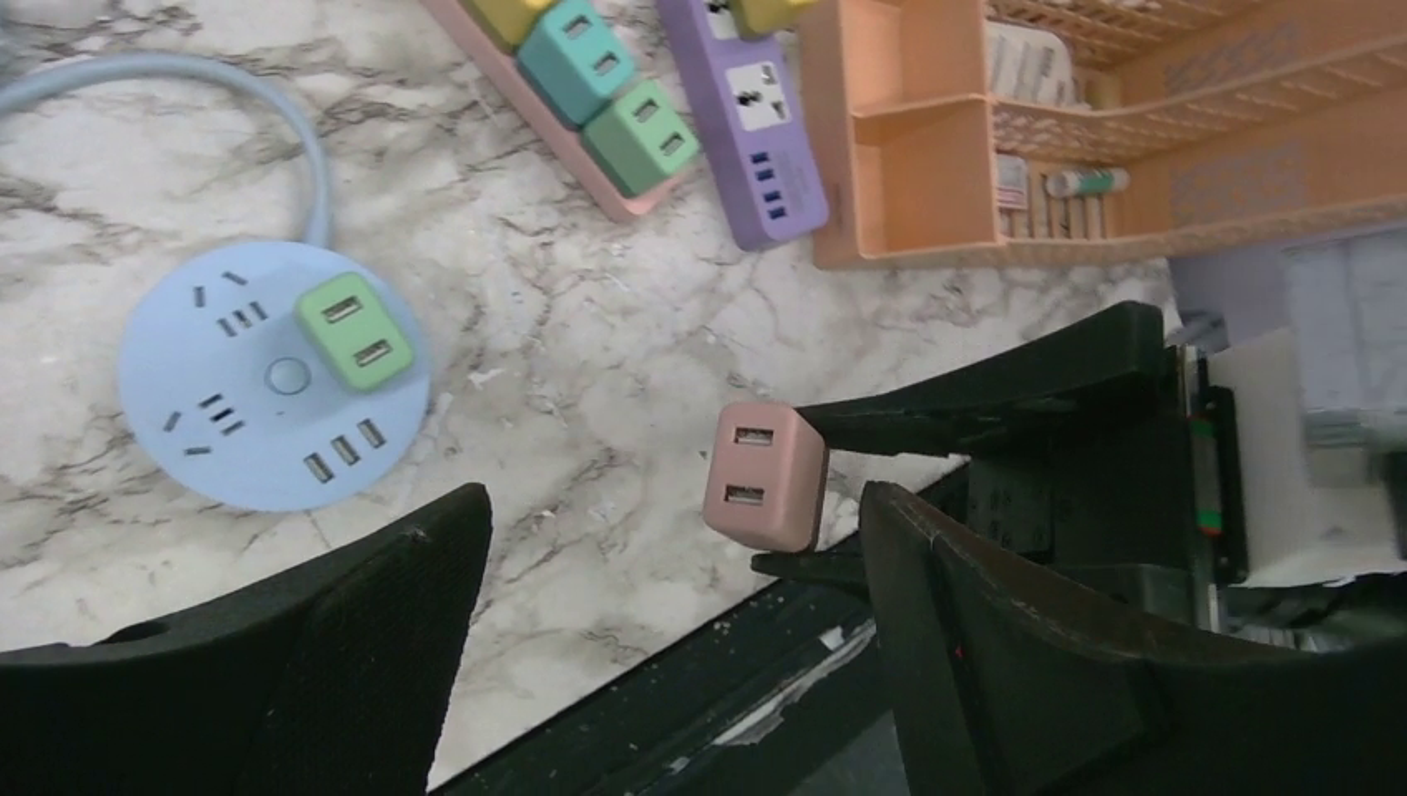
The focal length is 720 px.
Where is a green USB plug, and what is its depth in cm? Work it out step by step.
Location: (344, 319)
Edge pixels: (322, 284), (385, 381)
Size in the image = sqrt((385 - 322)**2 + (381 - 284)**2) = 116 px
Actual size ~ 4.0 cm
Distance = focal length * actual size / size in the image = 720 * 4.0 / 116 = 24.8 cm
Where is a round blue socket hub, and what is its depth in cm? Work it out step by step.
Location: (251, 423)
Edge pixels: (273, 242), (273, 509)
Size in the image = 509 - 242 = 267 px
Actual size ~ 10.5 cm
Distance = focal length * actual size / size in the image = 720 * 10.5 / 267 = 28.3 cm
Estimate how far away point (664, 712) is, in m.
0.40
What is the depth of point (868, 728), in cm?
47.6
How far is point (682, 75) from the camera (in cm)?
39.9
